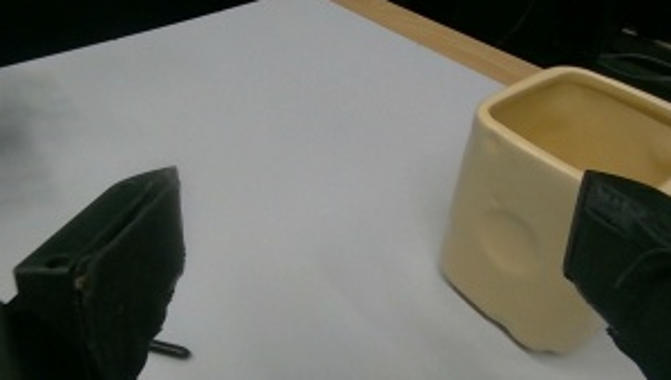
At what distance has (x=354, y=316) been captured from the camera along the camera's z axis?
26.2 centimetres

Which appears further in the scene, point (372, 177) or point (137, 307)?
point (372, 177)

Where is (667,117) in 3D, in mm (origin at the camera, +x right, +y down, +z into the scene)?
(151, -33, 221)

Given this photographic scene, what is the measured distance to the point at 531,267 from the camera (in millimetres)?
216

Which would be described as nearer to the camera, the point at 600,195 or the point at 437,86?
the point at 600,195

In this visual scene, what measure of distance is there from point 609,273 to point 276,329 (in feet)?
0.644

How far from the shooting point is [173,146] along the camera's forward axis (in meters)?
0.367

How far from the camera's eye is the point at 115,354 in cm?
7.0

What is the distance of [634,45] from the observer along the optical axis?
1.900 metres

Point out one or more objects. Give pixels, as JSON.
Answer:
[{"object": "cup", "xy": [569, 209]}]

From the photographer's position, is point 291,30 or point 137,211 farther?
point 291,30

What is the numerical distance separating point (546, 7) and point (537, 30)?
76 millimetres

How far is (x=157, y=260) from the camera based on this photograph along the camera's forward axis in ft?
0.272

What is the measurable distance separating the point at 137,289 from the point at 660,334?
0.080 meters

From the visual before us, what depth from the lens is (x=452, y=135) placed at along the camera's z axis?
38.6 cm

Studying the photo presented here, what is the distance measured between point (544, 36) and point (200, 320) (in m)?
1.556

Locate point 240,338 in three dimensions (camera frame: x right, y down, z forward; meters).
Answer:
(-0.049, 0.076, 0.249)

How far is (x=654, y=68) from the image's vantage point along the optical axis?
1.770 metres
